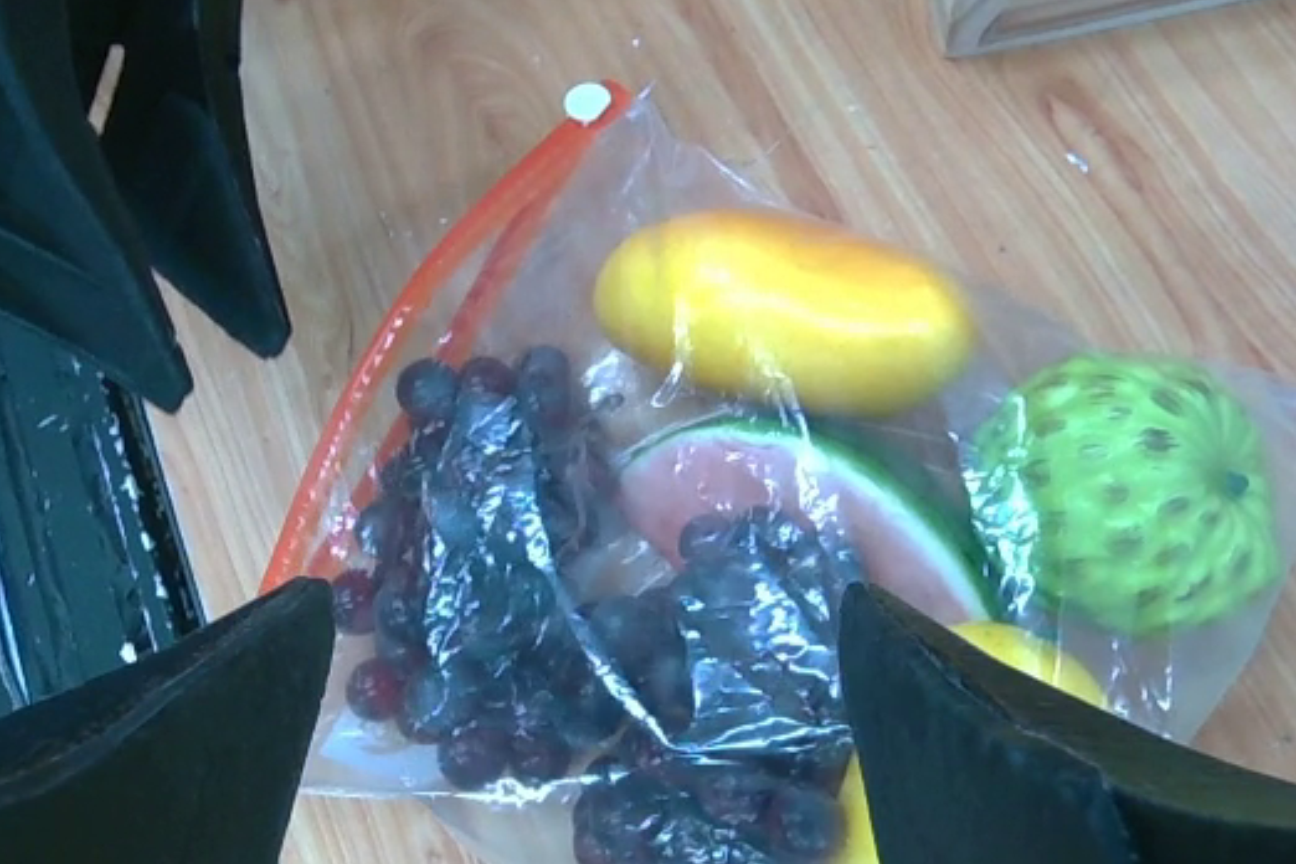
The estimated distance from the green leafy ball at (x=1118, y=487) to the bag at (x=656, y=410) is 4.7 inches.
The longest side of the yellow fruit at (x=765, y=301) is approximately 4.4 inches.
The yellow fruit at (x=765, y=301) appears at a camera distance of 10.5 inches.
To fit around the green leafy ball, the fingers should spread 2.8 inches.
